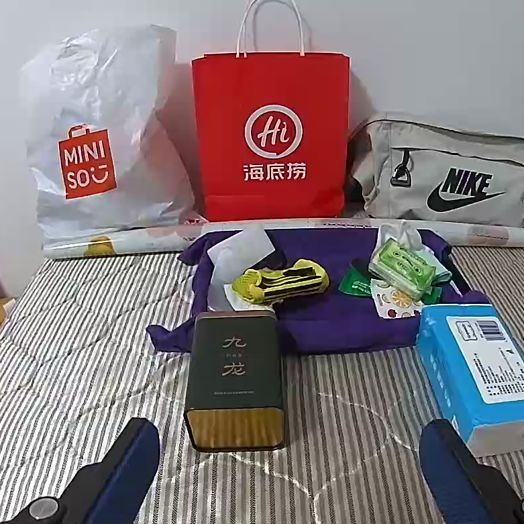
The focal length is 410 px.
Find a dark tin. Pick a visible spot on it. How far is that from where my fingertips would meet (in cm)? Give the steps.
Where the fingertips would meet: at (288, 423), depth ≈ 13.1 cm
Dark tin: at (237, 380), depth ≈ 32.7 cm
Forward = object depth − fingertip depth = 32.7 − 13.1 = 19.6 cm
Right of the fingertips ≈ -4.2 cm
Down from the fingertips ≈ 1.7 cm
Total distance = √(forward² + right² + down²) = √(19.6² + (-4.2)² + 1.7²) = 20.1 cm
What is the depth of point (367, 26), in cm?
56.7
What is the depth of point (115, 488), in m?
0.080
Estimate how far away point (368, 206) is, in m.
0.674
